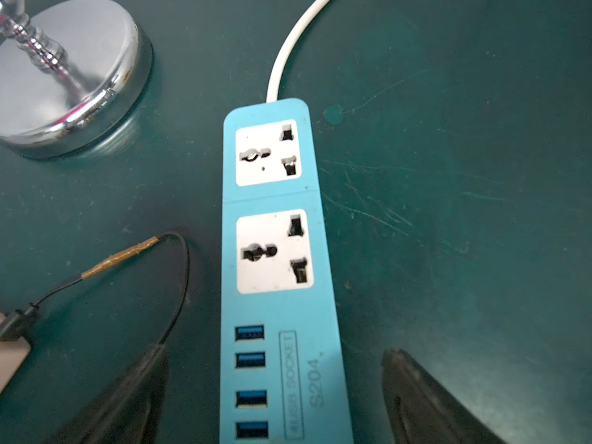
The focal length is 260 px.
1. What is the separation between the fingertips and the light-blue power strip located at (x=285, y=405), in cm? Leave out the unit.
1.3
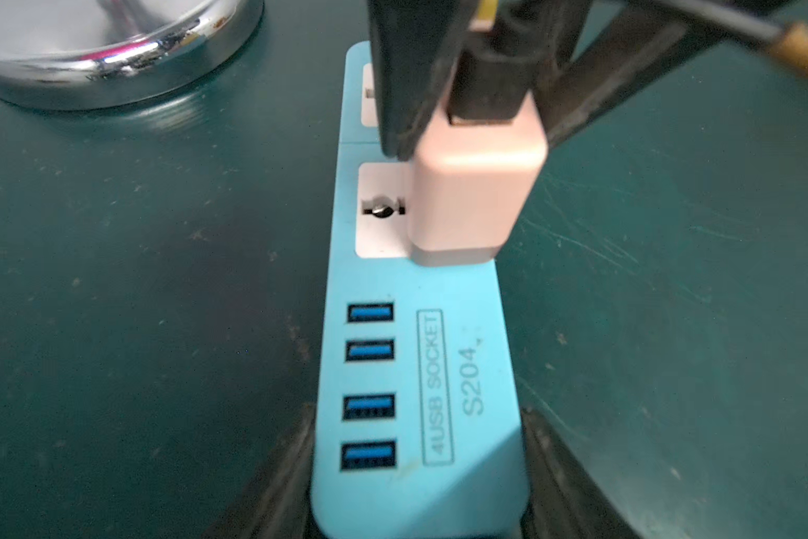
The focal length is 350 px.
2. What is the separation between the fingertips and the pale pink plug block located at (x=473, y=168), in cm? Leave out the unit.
6.8
